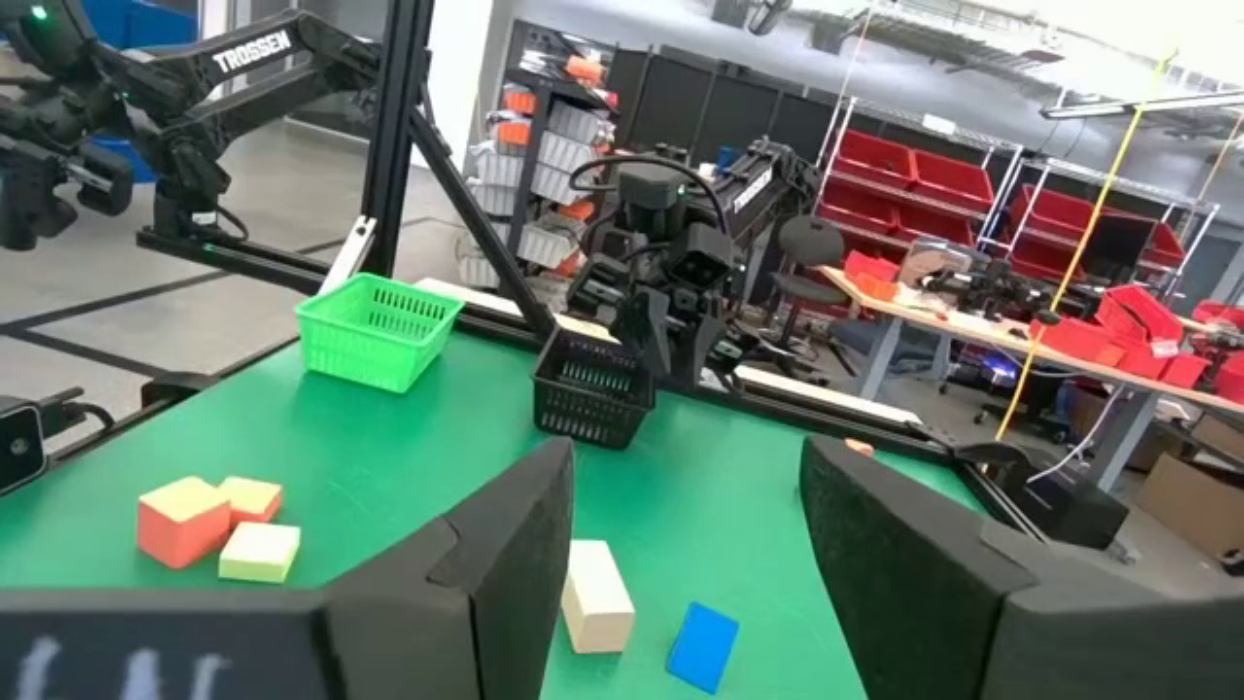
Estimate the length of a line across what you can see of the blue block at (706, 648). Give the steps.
Actual size ≈ 2.8 cm
Edges: (678, 638), (727, 657)
Apparent size = √((727 - 678)² + (657 - 638)²) = 53 px
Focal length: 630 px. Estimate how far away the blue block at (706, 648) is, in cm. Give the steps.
Distance from the camera = focal length · actual size / apparent size = 630 · 2.8 / 53 = 33.3 cm
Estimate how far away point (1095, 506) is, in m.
2.582
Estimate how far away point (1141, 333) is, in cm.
231.1
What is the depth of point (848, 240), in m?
3.819
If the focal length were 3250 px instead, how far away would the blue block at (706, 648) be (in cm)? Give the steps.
Distance from the camera = focal length · actual size / apparent size = 3250 · 2.8 / 53 = 171.7 cm
